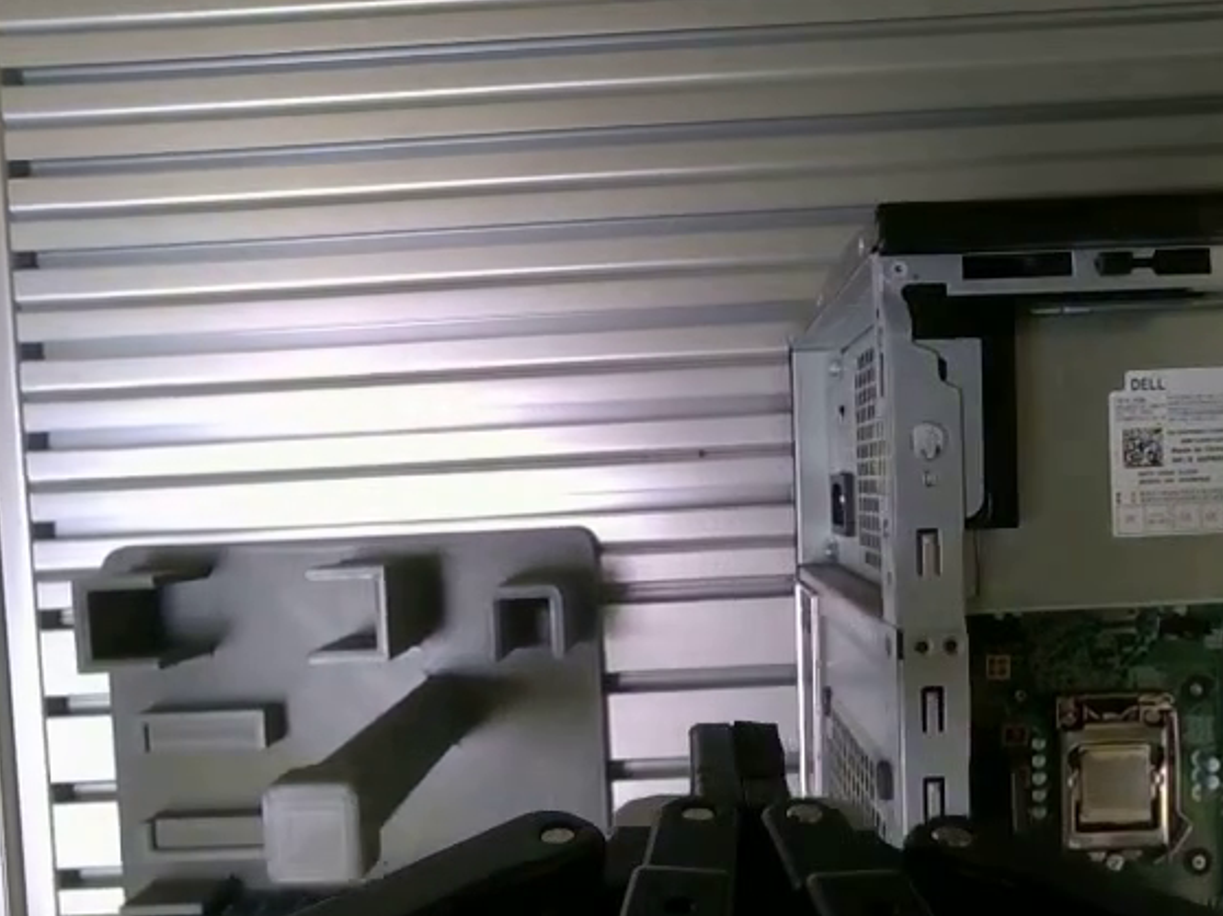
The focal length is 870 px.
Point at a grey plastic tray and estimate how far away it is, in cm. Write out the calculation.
Pixel: (336, 708)
Edge pixels: (117, 764), (600, 681)
Size in pixels = √((600 − 117)² + (764 − 681)²) = 490 px
Physical size ≈ 21.8 cm
Distance from the camera = focal length × physical size ÷ size in pixels = 870 × 21.8 ÷ 490 = 38.7 cm
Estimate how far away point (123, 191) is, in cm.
37.6
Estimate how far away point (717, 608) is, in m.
0.378
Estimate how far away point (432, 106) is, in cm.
37.0
